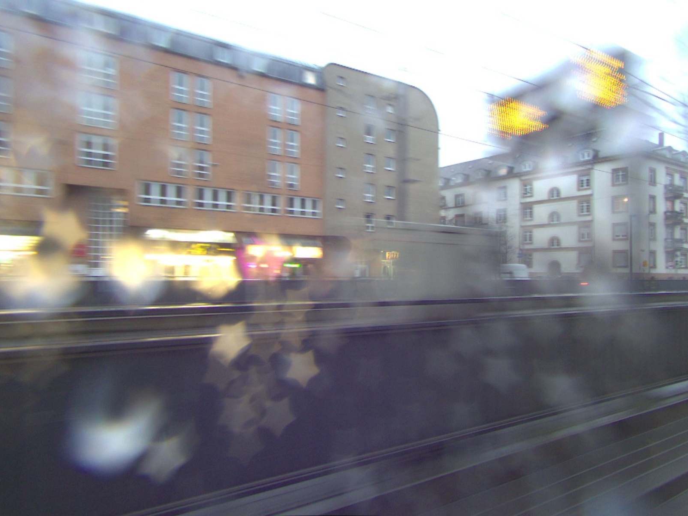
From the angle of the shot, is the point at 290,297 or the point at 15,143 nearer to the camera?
the point at 290,297

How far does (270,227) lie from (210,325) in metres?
25.5

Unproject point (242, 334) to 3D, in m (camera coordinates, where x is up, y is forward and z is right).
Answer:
(-1.67, 9.55, -2.31)

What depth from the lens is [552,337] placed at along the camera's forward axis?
3228 mm

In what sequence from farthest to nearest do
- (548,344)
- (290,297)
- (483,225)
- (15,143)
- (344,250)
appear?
(344,250) → (15,143) → (290,297) → (483,225) → (548,344)

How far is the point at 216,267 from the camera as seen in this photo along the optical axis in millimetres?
39871

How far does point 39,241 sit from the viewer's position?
26.8 m

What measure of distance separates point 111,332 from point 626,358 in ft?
31.2

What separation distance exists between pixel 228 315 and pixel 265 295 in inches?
157

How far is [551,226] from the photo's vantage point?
5749 cm

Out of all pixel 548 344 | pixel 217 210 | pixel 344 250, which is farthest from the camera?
pixel 344 250

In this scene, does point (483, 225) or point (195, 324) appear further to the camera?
point (195, 324)

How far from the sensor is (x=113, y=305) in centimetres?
1234

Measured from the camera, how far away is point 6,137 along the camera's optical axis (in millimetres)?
26486

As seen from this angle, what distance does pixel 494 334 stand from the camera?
2931 mm

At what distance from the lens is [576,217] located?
55093 millimetres

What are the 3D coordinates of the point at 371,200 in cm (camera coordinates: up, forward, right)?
(525, 4042, 261)

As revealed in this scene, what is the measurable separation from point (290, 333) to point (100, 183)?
84.8 ft

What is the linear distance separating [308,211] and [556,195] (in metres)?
37.1

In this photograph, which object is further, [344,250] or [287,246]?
[344,250]

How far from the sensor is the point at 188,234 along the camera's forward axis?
105ft

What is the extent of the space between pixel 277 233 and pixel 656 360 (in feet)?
112

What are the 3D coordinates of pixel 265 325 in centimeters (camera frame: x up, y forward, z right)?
(-167, 1081, -204)
